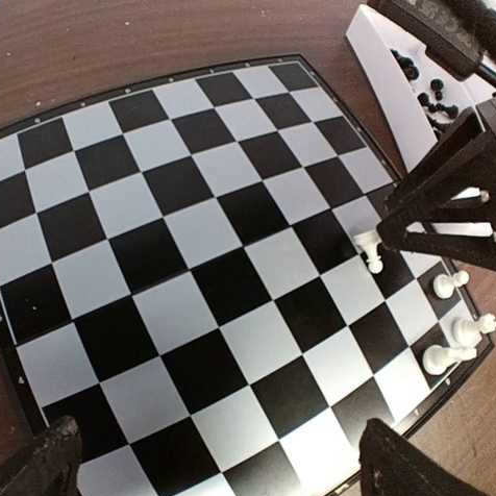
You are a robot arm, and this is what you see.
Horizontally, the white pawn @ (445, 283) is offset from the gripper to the right.
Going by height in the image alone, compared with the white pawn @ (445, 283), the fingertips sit lower.
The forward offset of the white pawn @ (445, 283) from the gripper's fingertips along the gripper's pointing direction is 4.3 in.
